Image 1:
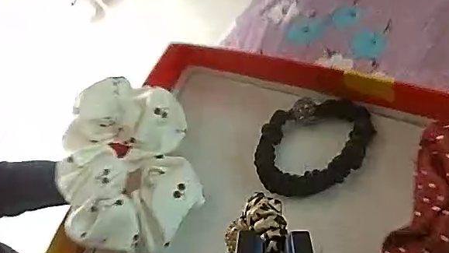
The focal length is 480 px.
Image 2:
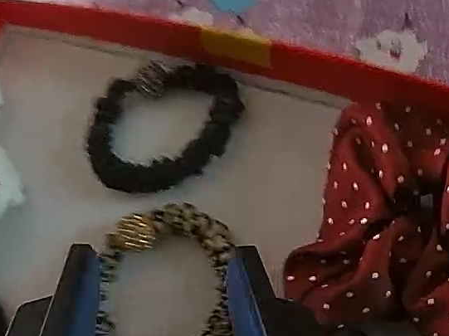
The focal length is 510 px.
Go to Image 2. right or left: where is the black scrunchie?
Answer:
left
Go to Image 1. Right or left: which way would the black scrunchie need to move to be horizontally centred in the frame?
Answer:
left
